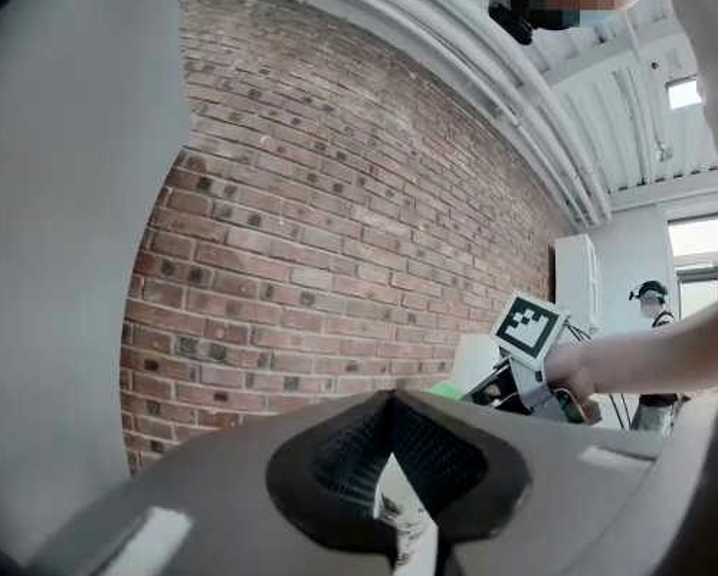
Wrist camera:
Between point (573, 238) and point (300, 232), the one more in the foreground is point (300, 232).
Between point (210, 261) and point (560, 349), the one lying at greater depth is point (210, 261).
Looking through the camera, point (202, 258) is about 19.7 in away.
